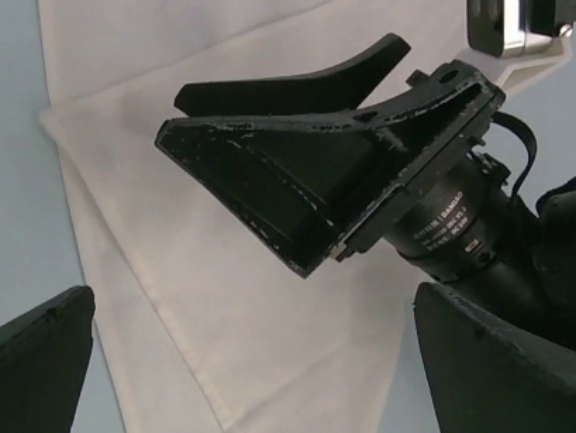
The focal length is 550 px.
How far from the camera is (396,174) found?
0.707 ft

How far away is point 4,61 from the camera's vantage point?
0.324 metres

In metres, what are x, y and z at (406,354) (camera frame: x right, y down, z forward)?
(0.093, 0.110, 0.439)

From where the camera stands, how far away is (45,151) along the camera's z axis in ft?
1.069

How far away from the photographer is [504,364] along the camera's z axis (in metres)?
0.098

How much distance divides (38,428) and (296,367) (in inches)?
11.45

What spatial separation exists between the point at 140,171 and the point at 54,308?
0.242 m

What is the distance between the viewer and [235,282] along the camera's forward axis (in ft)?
1.227

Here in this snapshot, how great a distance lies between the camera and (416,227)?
25.3 centimetres

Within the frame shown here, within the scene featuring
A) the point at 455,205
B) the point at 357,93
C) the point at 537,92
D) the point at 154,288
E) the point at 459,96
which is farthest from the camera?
the point at 537,92

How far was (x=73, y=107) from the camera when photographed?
34.0cm

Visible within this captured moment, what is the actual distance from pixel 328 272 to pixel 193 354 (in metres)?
0.121

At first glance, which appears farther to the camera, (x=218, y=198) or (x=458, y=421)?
(x=218, y=198)

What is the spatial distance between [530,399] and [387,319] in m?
0.353

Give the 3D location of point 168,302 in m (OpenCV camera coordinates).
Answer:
(-0.077, 0.055, 0.347)

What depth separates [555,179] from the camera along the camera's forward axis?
584mm

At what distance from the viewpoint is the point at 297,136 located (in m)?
0.218

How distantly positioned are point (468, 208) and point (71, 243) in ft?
0.734

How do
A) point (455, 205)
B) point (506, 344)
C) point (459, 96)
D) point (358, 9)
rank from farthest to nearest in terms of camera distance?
1. point (358, 9)
2. point (455, 205)
3. point (459, 96)
4. point (506, 344)

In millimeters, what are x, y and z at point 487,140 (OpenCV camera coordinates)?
(191, -72, 539)

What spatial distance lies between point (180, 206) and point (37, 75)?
120 millimetres
